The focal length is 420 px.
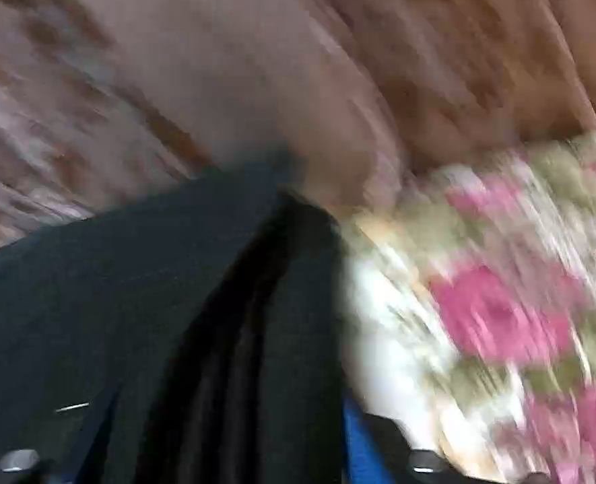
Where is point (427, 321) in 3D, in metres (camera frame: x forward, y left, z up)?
(0.164, -0.055, -0.032)

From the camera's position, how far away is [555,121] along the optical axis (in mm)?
254

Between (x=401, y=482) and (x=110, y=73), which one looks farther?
(x=110, y=73)

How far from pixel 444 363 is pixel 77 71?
296 millimetres

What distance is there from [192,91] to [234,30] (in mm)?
47

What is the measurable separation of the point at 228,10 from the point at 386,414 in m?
0.185

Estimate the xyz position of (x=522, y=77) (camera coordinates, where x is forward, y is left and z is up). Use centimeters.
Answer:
(23.2, -15.5, 11.1)

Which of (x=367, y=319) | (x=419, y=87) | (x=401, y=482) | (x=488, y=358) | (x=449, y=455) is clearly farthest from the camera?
(x=419, y=87)

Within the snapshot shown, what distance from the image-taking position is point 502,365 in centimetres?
13.7

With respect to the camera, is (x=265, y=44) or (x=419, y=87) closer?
(x=265, y=44)

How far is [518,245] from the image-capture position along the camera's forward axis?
179 mm

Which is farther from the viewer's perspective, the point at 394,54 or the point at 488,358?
the point at 394,54

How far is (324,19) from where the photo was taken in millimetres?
180

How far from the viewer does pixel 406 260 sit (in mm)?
195

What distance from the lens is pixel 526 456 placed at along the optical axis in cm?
10.6

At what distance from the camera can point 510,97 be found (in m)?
0.246

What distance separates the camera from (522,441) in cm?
11.1

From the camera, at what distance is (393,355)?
157 millimetres

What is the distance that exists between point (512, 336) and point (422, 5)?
18.1 cm

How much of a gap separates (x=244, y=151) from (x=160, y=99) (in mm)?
59

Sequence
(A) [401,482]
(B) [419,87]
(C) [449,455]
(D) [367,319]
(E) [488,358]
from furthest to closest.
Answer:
(B) [419,87] → (D) [367,319] → (E) [488,358] → (C) [449,455] → (A) [401,482]

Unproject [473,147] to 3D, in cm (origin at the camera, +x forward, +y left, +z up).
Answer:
(27.4, -12.9, 6.9)

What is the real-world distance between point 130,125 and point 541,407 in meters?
0.306
